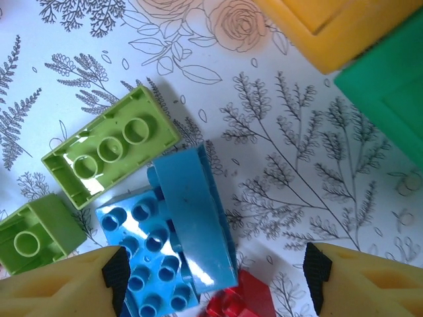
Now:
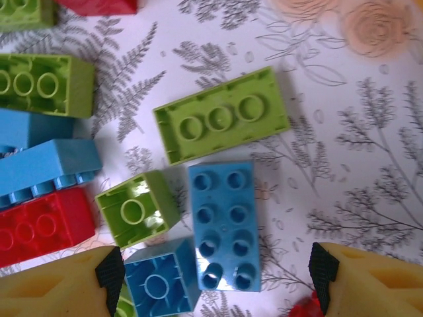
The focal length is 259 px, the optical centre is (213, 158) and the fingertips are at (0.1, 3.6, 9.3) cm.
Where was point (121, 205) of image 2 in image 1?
[13, 239]
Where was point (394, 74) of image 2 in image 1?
[263, 67]
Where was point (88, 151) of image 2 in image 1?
out of view
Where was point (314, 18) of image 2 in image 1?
[182, 18]
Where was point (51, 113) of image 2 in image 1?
out of view
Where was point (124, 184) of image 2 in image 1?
[11, 217]
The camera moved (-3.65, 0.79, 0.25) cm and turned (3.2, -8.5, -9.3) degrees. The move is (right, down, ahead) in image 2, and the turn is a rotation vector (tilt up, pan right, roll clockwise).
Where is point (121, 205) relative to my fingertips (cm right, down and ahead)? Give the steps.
Same point in image 1: (13, 239)
Lens distortion: small
With the camera's turn undone = (13, 239) rotated by (-3.2, 8.5, 9.3) degrees = (56, 218)
Shift in x = 56 − 121 = -65 px
Pixels from centre = 56 − 213 = -157 px
Depth = (focal length × move right − pixels from centre × move ahead) ÷ shift = (259 × (-3.65) − (-157) × 0.25) ÷ (-65) = (-945.35 − (-39.25)) ÷ (-65) = -906.1 ÷ (-65) = 13.9 cm
Right of the camera = (x − centre x) × depth ÷ focal length = (121 − 213) × 13.9 ÷ 259 = -4.9 cm
Down from the camera = (y − centre y) × depth ÷ focal length = (205 − 158) × 13.9 ÷ 259 = 2.5 cm
Offset = (right, down, depth) − fingertips = (-4.9, 2.5, 13.9) − (0.1, 3.6, 9.3) = (-5.0, -1.1, 4.6) cm
Is that point where the fingertips would close? no
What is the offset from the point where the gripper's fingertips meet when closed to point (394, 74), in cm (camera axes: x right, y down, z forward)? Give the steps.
Same point in image 1: (263, 67)
Lens distortion: small
With the camera's turn undone = (263, 67) rotated by (-3.2, 8.5, 9.3) degrees = (316, 92)
Shift in x = 316 − 394 = -78 px
Pixels from centre = 316 − 213 = 103 px
Depth = (focal length × move right − pixels from centre × move ahead) ÷ shift = (259 × (-3.65) − 103 × 0.25) ÷ (-78) = (-945.35 − 25.75) ÷ (-78) = -971.1 ÷ (-78) = 12.5 cm
Right of the camera ≈ 8.9 cm
Down from the camera ≈ -4.1 cm
Offset = (right, down, depth) − fingertips = (8.9, -4.1, 12.5) − (0.1, 3.6, 9.3) = (8.8, -7.7, 3.2) cm
Is that point where the fingertips would close? no
